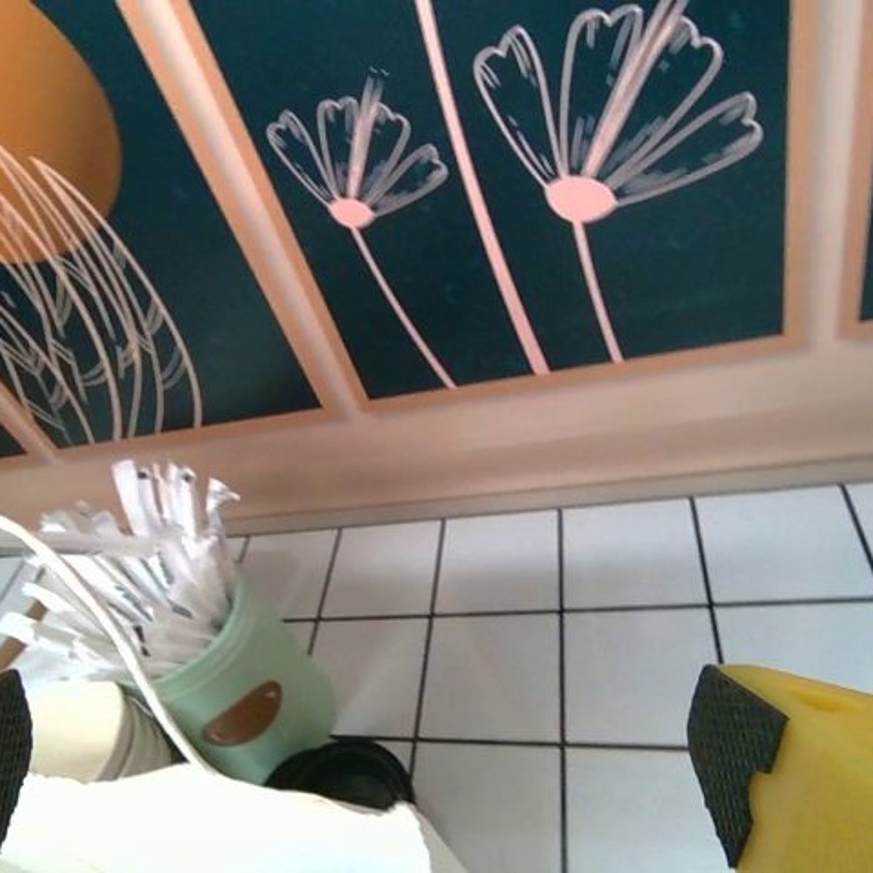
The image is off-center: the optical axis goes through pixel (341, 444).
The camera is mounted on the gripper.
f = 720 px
Q: Determine where the dark-lidded coffee cup lies with respect to the gripper's fingertips, reporting x, y, z in centimetres with camera axes x right, y down, z forward.
A: (-0.1, 18.3, 37.9)
